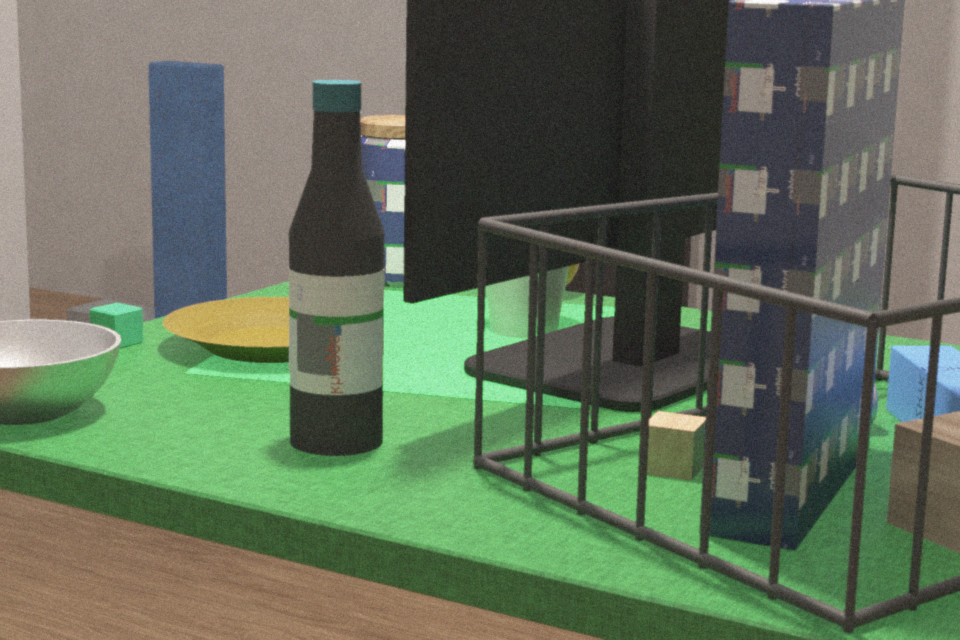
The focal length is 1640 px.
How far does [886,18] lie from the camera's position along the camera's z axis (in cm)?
95.0

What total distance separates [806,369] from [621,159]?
0.37 meters

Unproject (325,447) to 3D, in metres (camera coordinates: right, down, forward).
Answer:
(-0.097, 0.080, 1.028)

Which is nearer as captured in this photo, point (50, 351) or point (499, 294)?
point (50, 351)

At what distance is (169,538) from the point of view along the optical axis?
9.644 ft

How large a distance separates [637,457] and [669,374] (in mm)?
170

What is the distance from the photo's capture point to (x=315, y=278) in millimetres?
1005

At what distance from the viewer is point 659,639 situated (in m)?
0.82

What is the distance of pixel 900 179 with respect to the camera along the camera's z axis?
3.915 feet

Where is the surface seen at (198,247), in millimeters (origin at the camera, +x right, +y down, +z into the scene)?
(-527, -136, 3066)

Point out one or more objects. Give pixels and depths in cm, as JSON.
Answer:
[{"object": "cube", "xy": [676, 445], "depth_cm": 99.6}, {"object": "box", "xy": [801, 242], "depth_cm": 84.9}]

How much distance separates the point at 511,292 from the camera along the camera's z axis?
1326 millimetres

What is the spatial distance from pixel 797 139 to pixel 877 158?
0.505ft

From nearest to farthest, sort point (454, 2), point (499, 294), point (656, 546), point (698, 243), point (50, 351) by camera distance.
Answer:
point (656, 546), point (454, 2), point (50, 351), point (499, 294), point (698, 243)

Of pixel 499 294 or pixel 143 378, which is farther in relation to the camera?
pixel 499 294

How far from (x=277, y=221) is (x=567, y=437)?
3488 millimetres

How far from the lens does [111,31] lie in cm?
461.3

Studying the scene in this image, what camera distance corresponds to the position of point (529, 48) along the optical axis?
109.2 centimetres
